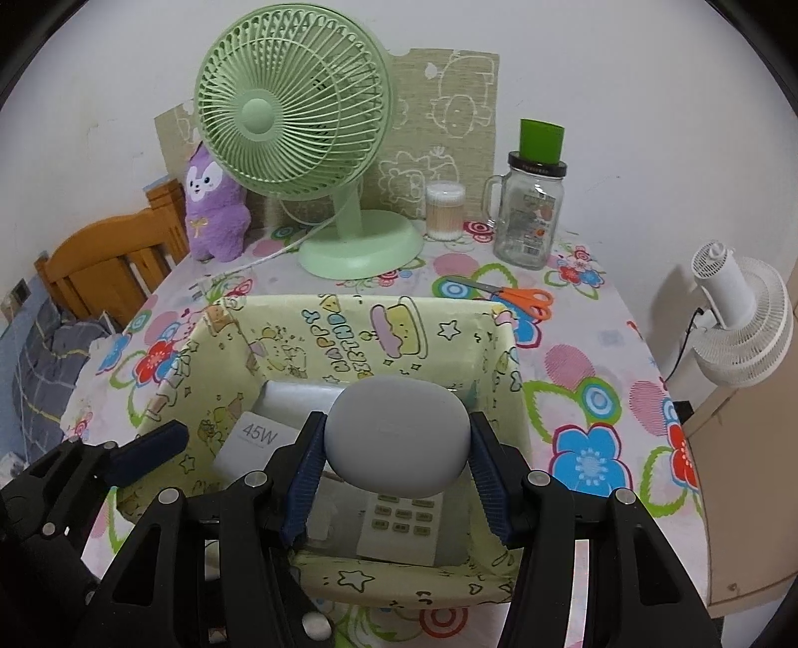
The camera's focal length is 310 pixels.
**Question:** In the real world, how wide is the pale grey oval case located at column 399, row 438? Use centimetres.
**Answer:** It's about 5.3 centimetres across.

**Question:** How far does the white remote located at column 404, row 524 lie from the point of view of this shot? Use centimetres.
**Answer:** I'd say 15.1 centimetres.

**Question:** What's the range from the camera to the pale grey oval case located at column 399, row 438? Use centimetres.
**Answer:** That's 10.3 centimetres.

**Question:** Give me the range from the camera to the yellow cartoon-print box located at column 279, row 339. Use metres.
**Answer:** It's roughly 0.204 metres from the lens.

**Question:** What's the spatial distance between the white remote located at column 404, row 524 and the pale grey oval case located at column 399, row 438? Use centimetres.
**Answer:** Somewhere around 8.4 centimetres.

